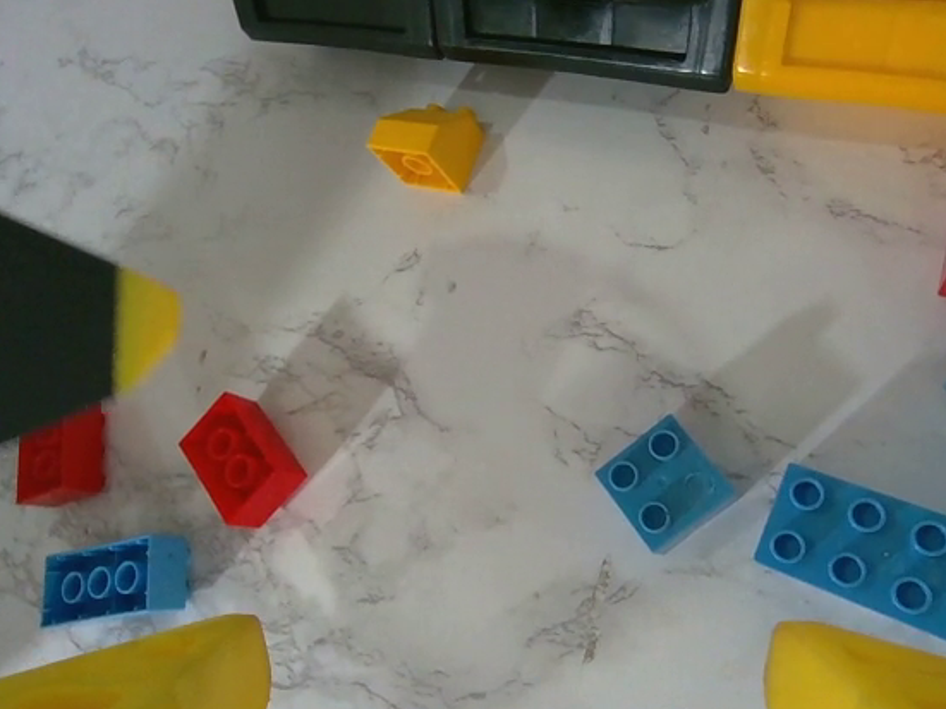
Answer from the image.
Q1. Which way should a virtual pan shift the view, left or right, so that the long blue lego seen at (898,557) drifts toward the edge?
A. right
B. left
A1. B. left

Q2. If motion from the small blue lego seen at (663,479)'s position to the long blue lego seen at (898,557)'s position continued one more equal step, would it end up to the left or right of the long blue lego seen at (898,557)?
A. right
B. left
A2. A. right

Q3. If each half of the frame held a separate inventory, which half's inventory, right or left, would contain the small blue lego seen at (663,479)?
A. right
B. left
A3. A. right

